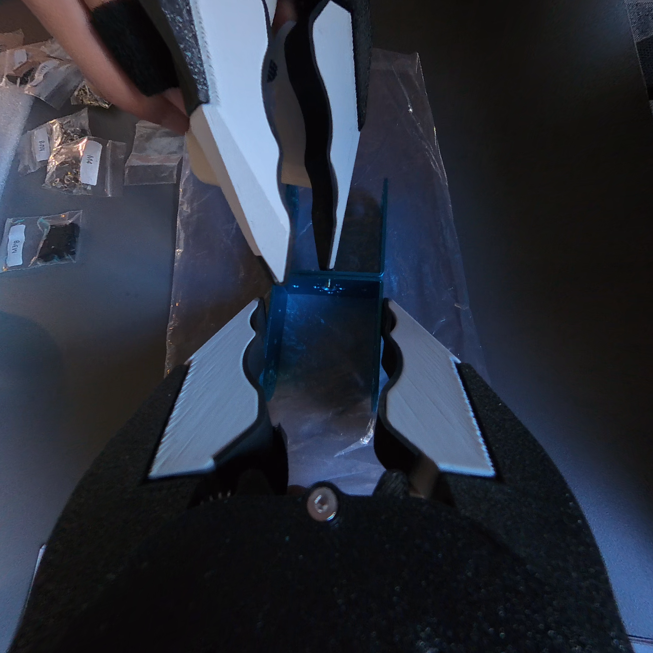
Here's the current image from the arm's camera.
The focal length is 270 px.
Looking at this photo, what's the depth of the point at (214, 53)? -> 80 millimetres
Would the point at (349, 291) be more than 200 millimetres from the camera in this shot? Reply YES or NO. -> NO
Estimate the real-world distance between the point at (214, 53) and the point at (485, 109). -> 186 millimetres
